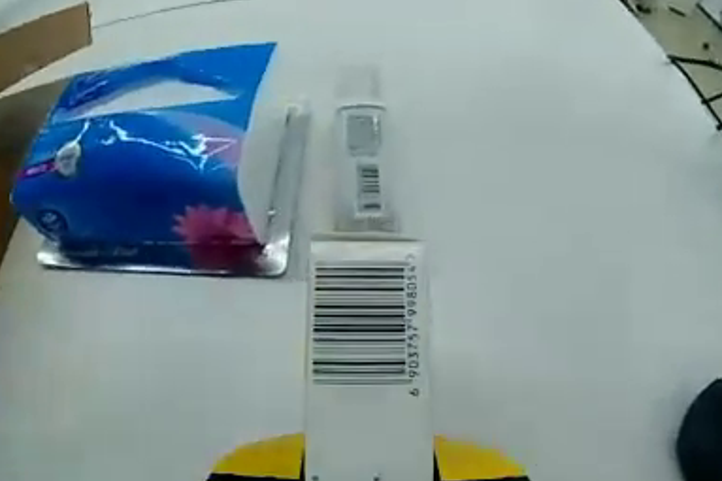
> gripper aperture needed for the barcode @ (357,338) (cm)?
Around 1.9 cm
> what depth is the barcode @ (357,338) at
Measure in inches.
Around 3.2 in
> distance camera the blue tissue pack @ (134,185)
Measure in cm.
Around 14.4 cm
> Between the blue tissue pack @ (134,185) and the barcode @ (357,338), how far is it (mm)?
Around 122 mm
